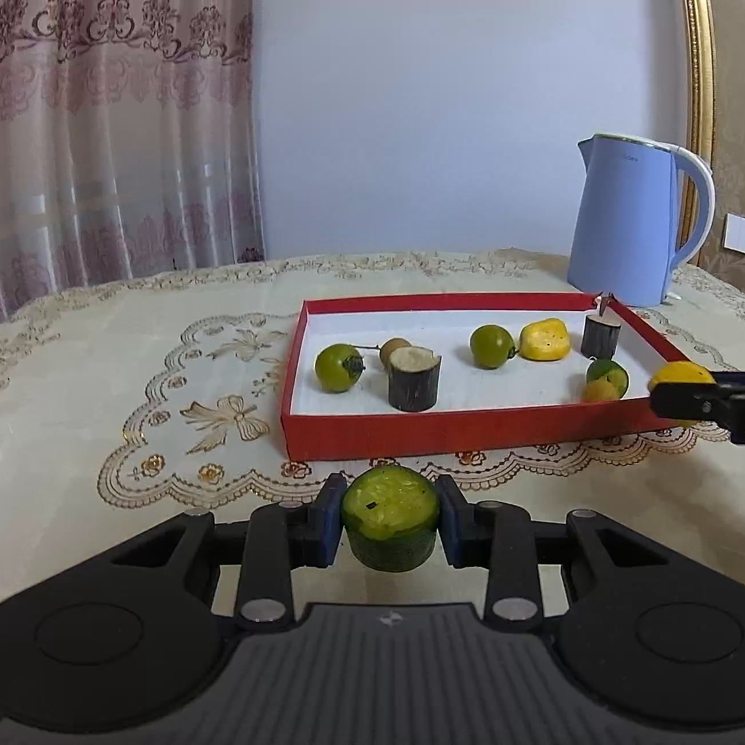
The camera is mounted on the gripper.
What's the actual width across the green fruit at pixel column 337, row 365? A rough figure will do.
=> 0.03 meters
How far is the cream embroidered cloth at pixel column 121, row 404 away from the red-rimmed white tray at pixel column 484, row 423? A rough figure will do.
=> 0.27 meters
